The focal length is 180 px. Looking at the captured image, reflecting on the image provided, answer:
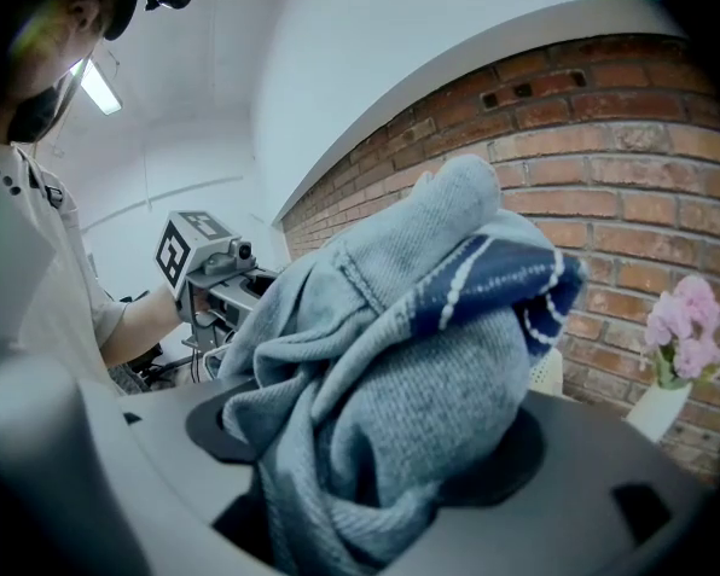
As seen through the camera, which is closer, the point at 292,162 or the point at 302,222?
the point at 292,162

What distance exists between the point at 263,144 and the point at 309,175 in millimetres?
1141

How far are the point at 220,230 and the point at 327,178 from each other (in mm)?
843

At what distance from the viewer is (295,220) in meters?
1.564

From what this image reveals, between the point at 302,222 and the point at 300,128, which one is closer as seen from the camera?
the point at 300,128

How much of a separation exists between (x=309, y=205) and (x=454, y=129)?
104.3 centimetres

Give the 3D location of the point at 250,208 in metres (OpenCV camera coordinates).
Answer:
(-1.336, -0.972, 1.934)

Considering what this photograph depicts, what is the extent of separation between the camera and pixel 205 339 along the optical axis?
176 mm

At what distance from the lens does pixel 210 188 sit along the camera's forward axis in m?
1.647

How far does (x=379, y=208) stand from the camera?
0.631 meters

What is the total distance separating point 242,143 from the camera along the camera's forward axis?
1.715 m

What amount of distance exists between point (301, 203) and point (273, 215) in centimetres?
56.2

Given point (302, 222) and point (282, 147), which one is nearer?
point (282, 147)

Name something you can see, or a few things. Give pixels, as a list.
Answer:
- grey knit (430, 447)

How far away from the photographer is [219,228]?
0.185m

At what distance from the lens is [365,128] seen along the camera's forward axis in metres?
0.433

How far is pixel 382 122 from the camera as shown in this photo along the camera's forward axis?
41.0cm

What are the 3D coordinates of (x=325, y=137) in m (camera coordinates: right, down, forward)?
(-0.119, -0.518, 0.515)
